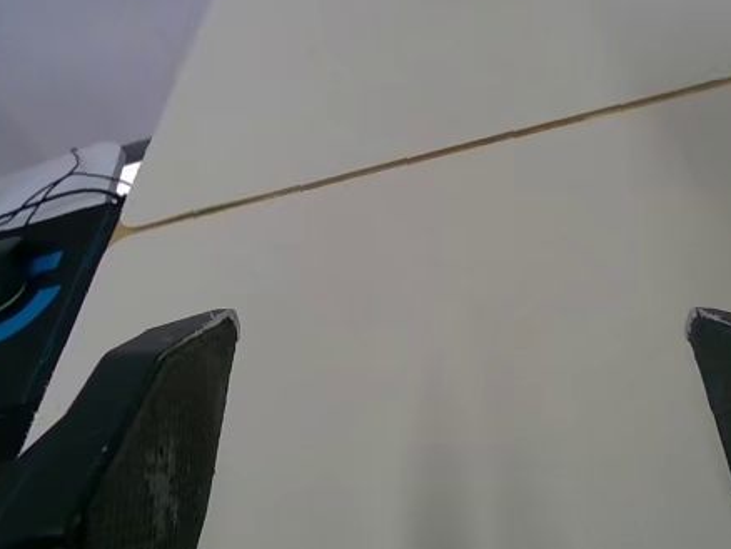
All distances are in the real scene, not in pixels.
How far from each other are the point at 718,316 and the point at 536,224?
136 millimetres

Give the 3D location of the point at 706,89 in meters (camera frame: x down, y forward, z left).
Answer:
(-0.072, 0.243, -0.132)

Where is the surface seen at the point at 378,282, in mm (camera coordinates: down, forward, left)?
(3, 228, -5)

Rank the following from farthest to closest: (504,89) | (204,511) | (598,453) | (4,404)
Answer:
(4,404)
(504,89)
(598,453)
(204,511)

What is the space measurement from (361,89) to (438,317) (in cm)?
16.0

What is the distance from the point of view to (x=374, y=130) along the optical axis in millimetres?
295

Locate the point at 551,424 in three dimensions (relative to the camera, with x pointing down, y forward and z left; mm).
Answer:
(39, 170, -49)

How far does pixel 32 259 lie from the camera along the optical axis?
0.582 meters

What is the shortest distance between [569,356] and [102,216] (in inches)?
20.84

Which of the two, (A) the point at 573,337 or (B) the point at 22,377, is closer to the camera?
(A) the point at 573,337

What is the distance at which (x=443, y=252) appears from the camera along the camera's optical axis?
0.228 m

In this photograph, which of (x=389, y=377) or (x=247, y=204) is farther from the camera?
(x=247, y=204)

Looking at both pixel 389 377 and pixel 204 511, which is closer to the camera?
pixel 204 511

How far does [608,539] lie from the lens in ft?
0.479

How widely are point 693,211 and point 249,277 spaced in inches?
6.25

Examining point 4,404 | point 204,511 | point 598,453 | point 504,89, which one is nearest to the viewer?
point 204,511

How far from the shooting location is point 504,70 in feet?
0.970

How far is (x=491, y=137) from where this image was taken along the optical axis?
0.265 m

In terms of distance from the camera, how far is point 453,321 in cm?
20.5

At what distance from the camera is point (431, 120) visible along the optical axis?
0.943ft

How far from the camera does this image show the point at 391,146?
0.931 ft

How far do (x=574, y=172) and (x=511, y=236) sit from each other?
0.123ft

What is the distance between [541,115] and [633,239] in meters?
0.081
